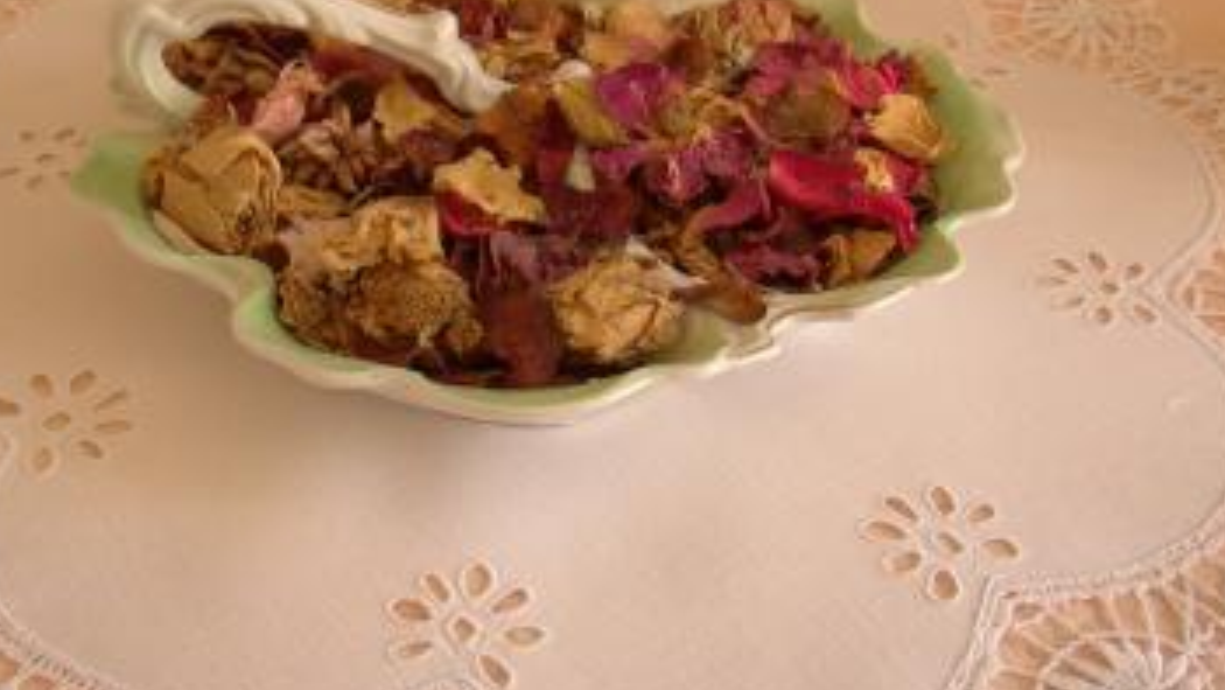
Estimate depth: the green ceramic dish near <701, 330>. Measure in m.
Its depth is about 0.672 meters.

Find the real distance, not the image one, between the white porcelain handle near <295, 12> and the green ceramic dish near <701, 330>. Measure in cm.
Roughly 13.8 centimeters in a straight line.

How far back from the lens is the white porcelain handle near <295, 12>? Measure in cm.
I'd say 70.4 centimeters.

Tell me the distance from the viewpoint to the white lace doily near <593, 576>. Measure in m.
Maybe 0.662 meters.

